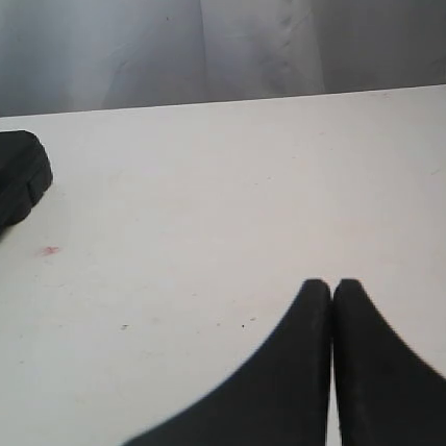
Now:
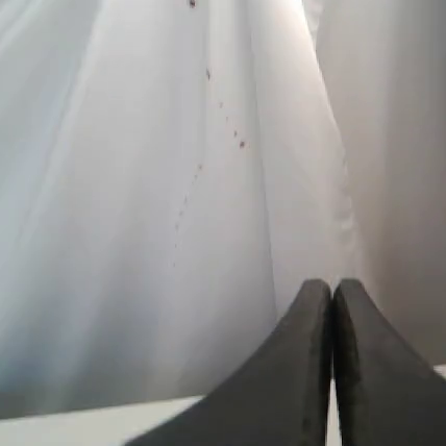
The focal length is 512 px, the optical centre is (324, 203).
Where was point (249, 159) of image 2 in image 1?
out of view
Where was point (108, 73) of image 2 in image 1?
out of view
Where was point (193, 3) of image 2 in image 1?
out of view
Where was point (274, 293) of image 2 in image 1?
[203, 13]
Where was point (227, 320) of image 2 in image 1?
[151, 42]
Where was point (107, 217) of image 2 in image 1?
out of view
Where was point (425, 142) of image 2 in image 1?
out of view
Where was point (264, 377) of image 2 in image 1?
on the gripper
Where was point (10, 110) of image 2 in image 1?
out of view
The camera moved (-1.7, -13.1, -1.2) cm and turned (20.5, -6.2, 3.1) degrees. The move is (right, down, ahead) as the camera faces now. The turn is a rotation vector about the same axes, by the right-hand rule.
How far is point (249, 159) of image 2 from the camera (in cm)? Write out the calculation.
In image 1: out of view, so can't triangulate
Estimated depth: about 78.5 cm
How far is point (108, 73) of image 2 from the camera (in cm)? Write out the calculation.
In image 1: out of view, so can't triangulate
Estimated depth: about 76.9 cm
